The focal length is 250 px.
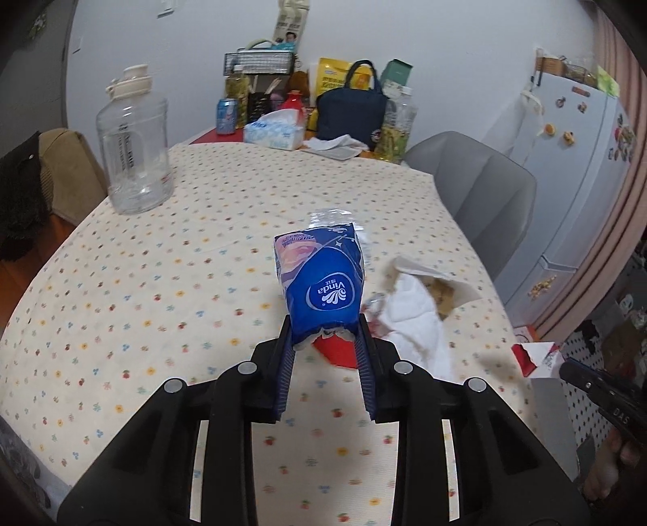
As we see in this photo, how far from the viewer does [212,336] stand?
194 mm

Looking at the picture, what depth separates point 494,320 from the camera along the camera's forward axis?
10.29 inches

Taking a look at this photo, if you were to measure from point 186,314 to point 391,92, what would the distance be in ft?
3.308

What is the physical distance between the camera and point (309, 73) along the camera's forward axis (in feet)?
2.528

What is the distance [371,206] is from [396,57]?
842 millimetres

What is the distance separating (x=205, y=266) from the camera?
9.90 inches

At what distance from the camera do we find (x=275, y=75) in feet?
2.348

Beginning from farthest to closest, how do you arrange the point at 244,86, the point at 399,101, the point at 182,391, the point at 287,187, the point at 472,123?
1. the point at 472,123
2. the point at 244,86
3. the point at 399,101
4. the point at 287,187
5. the point at 182,391

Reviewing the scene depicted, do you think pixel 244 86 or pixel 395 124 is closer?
pixel 395 124

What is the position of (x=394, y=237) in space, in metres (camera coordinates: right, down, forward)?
(0.105, -0.032, 0.358)

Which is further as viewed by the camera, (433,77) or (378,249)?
(433,77)

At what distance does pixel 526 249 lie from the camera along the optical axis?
2.922 ft

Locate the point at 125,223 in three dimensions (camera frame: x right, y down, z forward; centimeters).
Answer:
(-29.2, -5.2, 28.0)

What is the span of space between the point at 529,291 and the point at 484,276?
0.906m

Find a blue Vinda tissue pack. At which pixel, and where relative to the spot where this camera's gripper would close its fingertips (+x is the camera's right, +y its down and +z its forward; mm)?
(321, 283), offset (-1, -23, -15)

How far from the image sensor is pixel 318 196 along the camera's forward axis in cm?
41.2

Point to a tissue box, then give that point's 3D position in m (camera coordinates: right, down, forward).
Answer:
(275,132), at (-0.116, -0.308, 0.541)

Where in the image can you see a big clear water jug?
(134, 149)

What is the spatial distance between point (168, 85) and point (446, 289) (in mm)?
1277

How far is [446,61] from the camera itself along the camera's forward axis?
724mm
